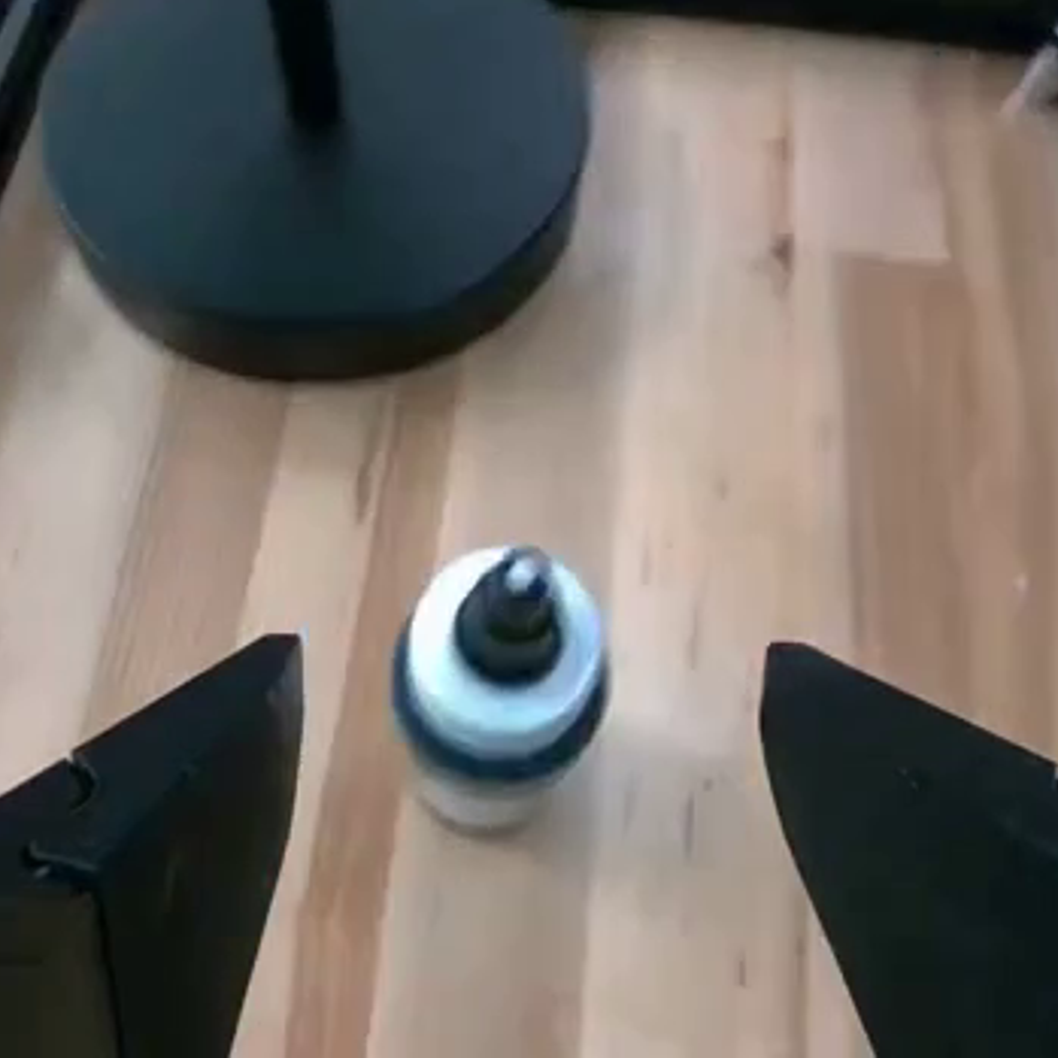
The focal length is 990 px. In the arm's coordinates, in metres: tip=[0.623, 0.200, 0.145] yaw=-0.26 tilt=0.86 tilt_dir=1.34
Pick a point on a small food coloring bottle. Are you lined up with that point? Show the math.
Small food coloring bottle: pixel (501, 689)
Spot straight below the gripper: (528, 880)
Gap right in the image: about -0.006 m
Gap up in the image: about 0.015 m
Image right, in the arm's axes = (cos(yaw), sin(yaw)) = (cos(-0.26), sin(-0.26)) = (0.966, -0.257)
Image up, in the arm's axes = (-sin(yaw), cos(yaw)) = (0.257, 0.966)
Move = gap right * image right + gap up * image up = -0.006 * (0.966, -0.257) + 0.015 * (0.257, 0.966) = (-0.002, 0.016) m
Goal = tip + move = (0.623, 0.200) + (-0.002, 0.016) = (0.621, 0.216) m
Distance to move = sqrt((-0.002)^2 + 0.016^2) = 0.016 m
Lined up (within 0.02 m)? 0.016 < 0.02, so yes
